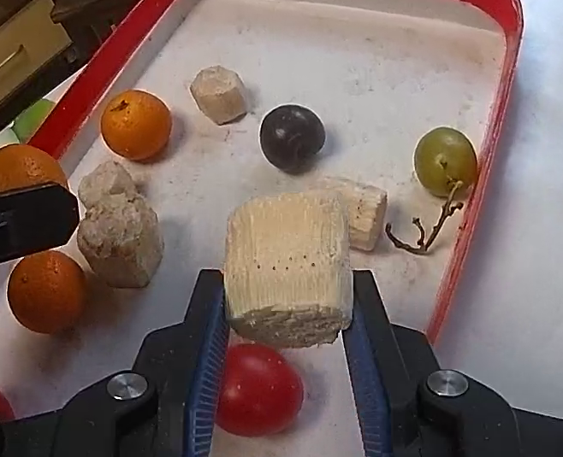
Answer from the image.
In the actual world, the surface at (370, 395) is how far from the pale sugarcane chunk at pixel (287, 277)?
As the crow flies, the surface at (370, 395) to the pale sugarcane chunk at pixel (287, 277) is 32 millimetres.
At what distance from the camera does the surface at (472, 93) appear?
Relative to the camera, the surface at (472, 93) sits at a depth of 229 millimetres.
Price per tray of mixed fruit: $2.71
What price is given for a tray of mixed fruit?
$2.71 per tray
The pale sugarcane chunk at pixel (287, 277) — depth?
The pale sugarcane chunk at pixel (287, 277) lies at roughly 110 millimetres from the camera.
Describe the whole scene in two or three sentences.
A dark gripper reaches in from the bottom of the view with a pale, fibrous piece between its jaws. Below it is a red-rimmed tray with a white inside, scattered with small orange fruits, a shiny red one, a dark round one, a green one near a bit of brown stem, and more pale chunks. Outside the tray there is a pale surface on the right and a darker, cluttered area at the top left.
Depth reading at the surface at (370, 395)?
Relative to the camera, the surface at (370, 395) sits at a depth of 89 millimetres.
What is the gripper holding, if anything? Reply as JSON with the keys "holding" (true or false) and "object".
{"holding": true, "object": "pale, fibrous cylindrical chunk"}
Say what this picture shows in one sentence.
A two-jawed gripper holds a pale, fibrous chunk above a white tray with a red rim that has small fruits and other pale chunks in it.
